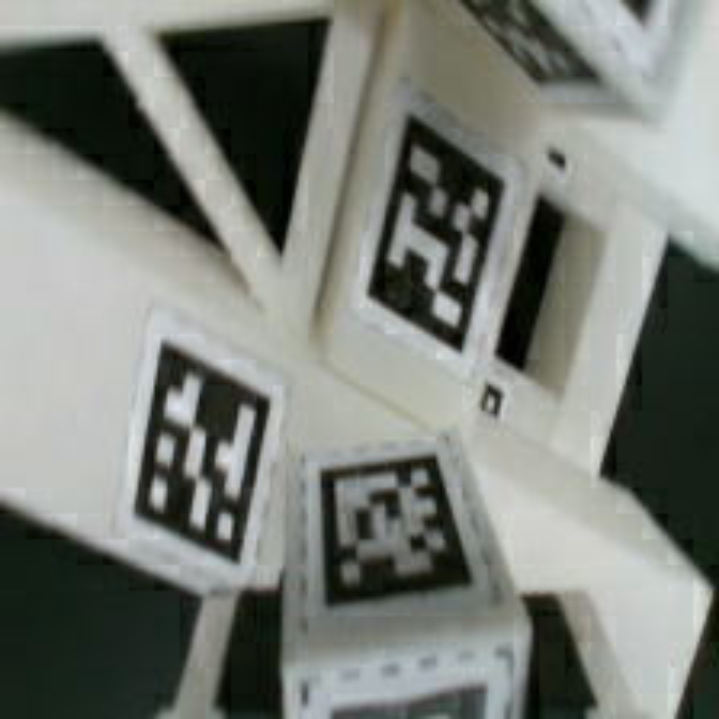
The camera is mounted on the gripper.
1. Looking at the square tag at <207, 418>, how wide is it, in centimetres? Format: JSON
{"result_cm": 2.4}
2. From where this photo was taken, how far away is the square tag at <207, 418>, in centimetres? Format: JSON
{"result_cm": 9.3}
